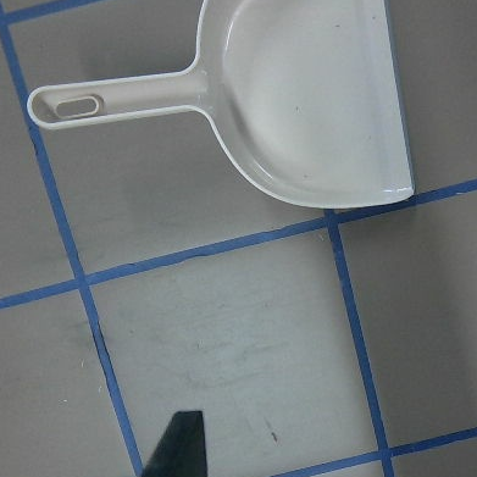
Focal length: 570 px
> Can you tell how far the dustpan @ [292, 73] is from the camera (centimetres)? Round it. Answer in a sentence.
The distance between the lens and the dustpan is 50 centimeters.
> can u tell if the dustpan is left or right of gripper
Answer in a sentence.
Relative to my fingers, the dustpan is on my left.
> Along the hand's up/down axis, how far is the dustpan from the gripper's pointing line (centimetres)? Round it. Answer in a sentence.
In the wrist view, the vertical jog that puts the tool tip in line with the dustpan is 14 centimeters up.
